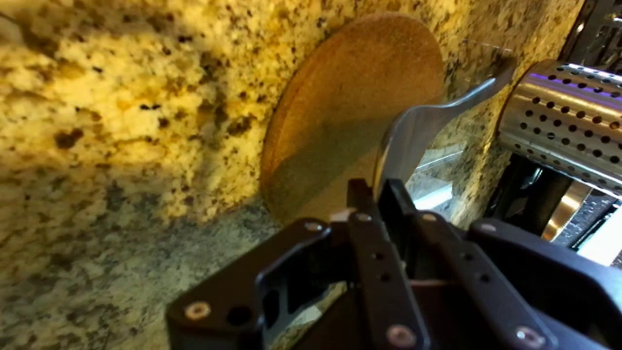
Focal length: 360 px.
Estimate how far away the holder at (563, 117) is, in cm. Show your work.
Actual span ≈ 11.6 cm
Edges: (554, 169), (599, 70)
Apparent span = √((599 − 554)² + (169 − 70)²) = 109 px
Distance from the camera = focal length × actual span / apparent span = 360 × 11.6 / 109 = 38.3 cm
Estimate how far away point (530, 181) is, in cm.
54.1
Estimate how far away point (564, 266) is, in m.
0.100
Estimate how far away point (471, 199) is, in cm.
49.1
